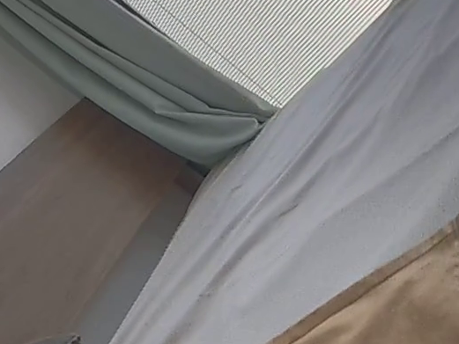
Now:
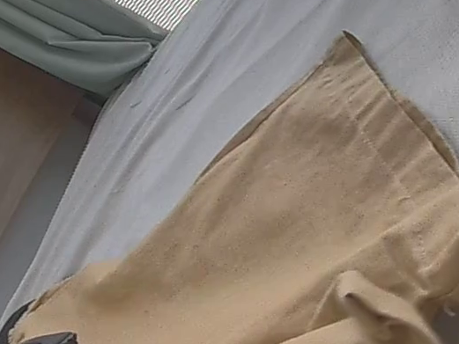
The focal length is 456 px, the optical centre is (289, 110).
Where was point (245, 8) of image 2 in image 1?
[359, 108]
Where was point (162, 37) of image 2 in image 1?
[270, 114]
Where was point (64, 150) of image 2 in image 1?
[162, 220]
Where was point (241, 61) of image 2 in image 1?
[354, 179]
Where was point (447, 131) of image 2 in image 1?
out of view
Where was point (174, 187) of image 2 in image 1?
[270, 317]
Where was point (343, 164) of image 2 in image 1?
out of view
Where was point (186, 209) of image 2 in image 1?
out of view
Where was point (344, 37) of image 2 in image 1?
out of view
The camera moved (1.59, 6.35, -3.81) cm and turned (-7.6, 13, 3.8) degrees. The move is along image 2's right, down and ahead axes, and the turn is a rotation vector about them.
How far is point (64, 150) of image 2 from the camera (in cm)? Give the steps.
Same point in image 1: (162, 220)
Lens distortion: too large to triangulate
Estimated depth ≈ 124.9 cm
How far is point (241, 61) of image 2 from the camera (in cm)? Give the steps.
Same point in image 1: (354, 179)
Lens distortion: small
Corrected for the turn = (354, 179) rotated by (7.6, -13, -3.8) degrees = (252, 117)
Parallax in y = 117 - 61 = 56 px
Pixels from centre = 117 - 110 = 7 px
Depth = (focal length * move down - pixels from centre * move ahead) / parallax = (456 * 6.35 - 7 * (-3.81)) / 56 = (2895.6 - (-26.67)) / 56 = 2922.27 / 56 = 52.2 cm
